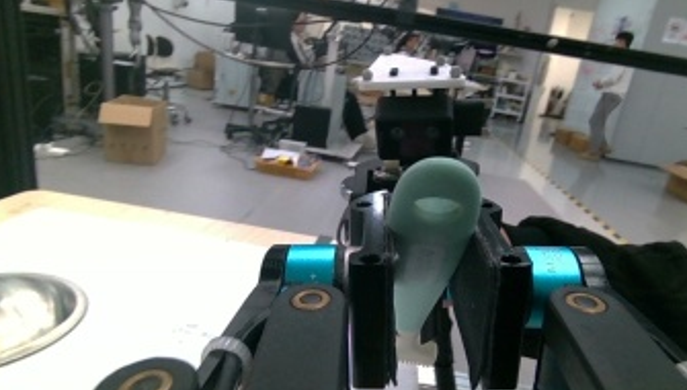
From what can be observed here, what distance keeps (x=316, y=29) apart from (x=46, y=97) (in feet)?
6.942

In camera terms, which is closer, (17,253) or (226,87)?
(17,253)

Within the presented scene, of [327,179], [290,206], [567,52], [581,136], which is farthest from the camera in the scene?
[581,136]

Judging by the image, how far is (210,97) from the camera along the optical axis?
179.14 inches

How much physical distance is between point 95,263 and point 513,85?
16.892 feet

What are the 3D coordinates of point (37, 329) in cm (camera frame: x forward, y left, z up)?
(38.2, 25.1, -11.1)

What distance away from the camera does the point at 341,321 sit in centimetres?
6.5

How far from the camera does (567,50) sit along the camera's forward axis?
0.983 meters

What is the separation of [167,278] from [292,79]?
11.436 feet

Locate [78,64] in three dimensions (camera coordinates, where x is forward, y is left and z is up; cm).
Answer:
(340.0, 191.2, 94.3)

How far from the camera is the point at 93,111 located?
3398mm

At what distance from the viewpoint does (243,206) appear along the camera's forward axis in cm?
244.1

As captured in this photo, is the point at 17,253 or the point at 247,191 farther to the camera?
the point at 247,191

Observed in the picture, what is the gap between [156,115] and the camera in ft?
9.456

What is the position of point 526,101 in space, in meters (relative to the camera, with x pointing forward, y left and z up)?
(4.785, -2.014, 1.028)

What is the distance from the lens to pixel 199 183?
106.21 inches

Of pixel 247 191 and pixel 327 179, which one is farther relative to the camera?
pixel 327 179

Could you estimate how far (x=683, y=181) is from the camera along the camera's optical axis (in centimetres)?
388.8

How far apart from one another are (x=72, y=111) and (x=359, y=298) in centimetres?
386.6

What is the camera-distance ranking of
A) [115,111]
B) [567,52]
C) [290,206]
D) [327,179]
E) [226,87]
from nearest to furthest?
[567,52] < [290,206] < [115,111] < [327,179] < [226,87]

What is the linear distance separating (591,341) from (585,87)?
5.306 meters

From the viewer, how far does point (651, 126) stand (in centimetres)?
440.1

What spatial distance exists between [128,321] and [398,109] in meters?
0.328
